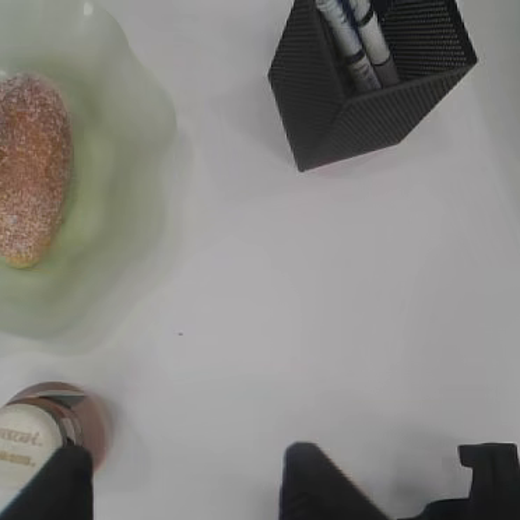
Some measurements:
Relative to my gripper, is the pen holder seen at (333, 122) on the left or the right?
right
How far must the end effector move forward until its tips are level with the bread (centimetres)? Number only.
28.5
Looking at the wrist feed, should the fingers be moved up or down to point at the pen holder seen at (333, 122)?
up
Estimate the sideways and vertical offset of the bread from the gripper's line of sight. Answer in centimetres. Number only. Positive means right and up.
[-9.1, 1.9]
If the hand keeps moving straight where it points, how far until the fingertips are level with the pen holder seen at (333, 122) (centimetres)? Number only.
28.5
